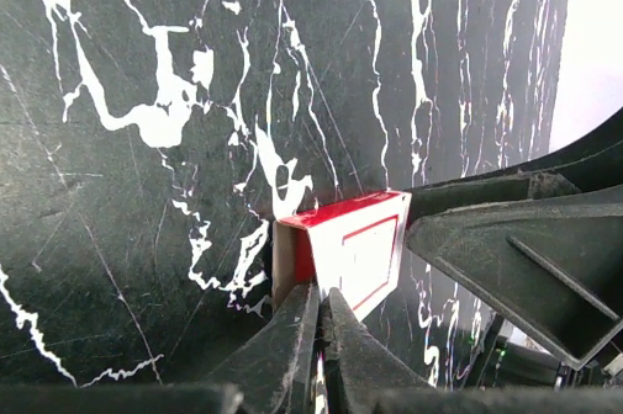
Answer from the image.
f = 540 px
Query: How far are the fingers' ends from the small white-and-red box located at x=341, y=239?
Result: 1.7 centimeters
